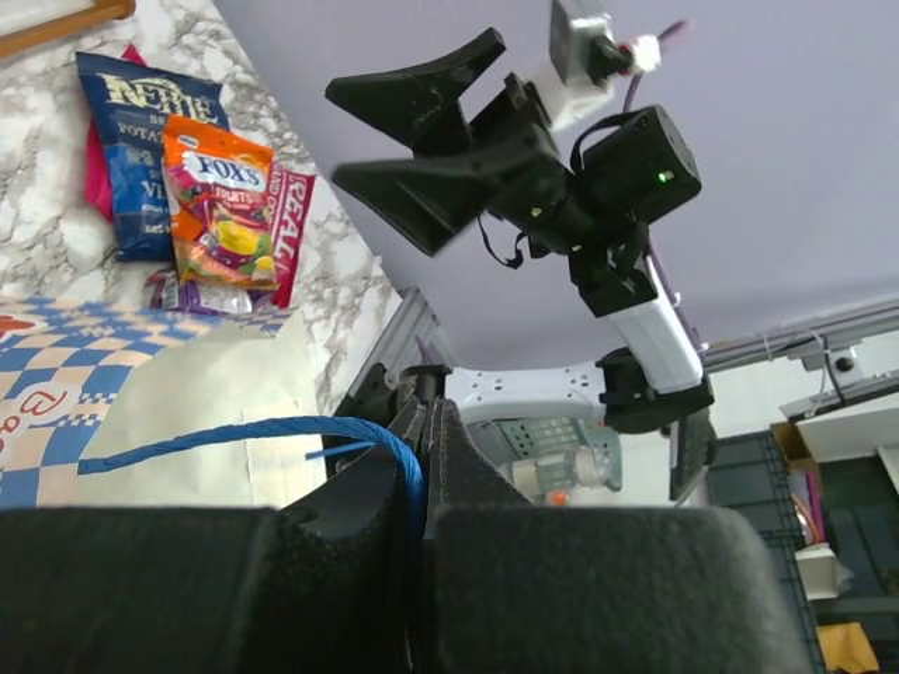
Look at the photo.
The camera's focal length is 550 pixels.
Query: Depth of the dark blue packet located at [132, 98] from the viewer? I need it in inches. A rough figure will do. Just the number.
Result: 21
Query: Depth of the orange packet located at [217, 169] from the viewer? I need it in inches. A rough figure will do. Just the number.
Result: 22
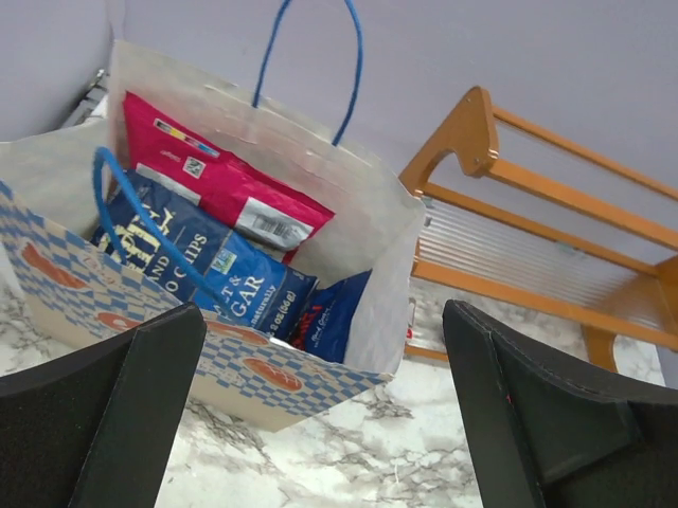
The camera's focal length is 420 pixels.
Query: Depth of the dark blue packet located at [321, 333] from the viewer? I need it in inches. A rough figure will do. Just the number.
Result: 16
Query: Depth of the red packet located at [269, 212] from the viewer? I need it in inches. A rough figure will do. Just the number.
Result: 15
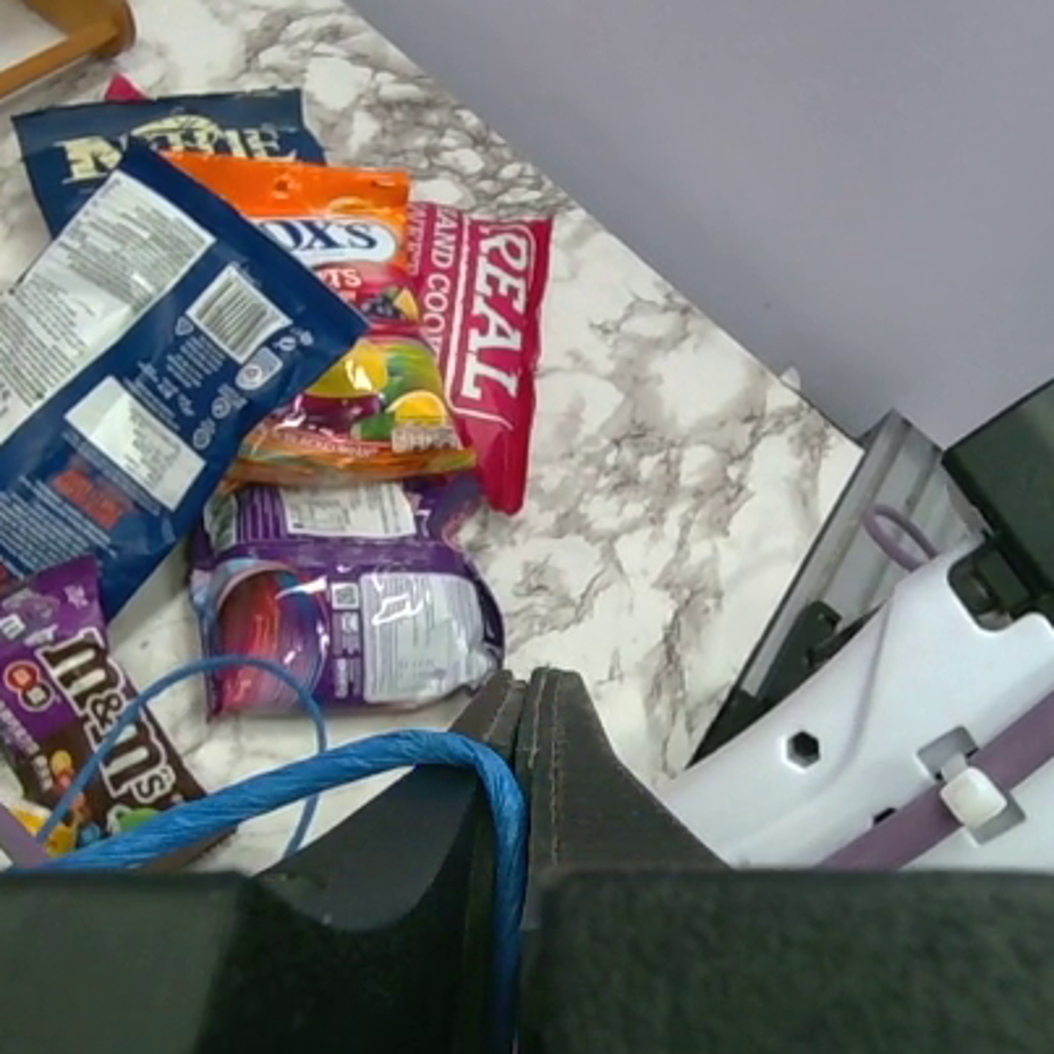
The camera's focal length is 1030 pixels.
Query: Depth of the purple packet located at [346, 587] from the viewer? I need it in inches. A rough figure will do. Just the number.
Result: 18
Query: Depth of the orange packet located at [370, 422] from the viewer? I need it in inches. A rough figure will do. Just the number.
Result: 18
